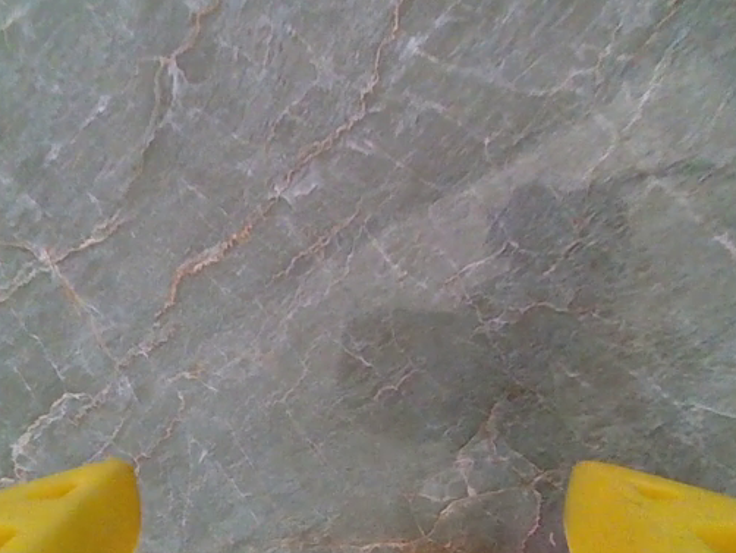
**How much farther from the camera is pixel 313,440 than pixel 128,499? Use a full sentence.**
The distance from the camera to pixel 313,440 exceeds that to pixel 128,499 by 58 mm.

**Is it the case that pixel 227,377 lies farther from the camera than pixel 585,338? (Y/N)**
Y

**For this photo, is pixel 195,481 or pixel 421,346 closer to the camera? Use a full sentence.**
Measured from the camera, the closer of pixel 195,481 and pixel 421,346 is pixel 421,346.

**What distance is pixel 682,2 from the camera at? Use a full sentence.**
In camera coordinates, pixel 682,2 has a depth of 117 mm.

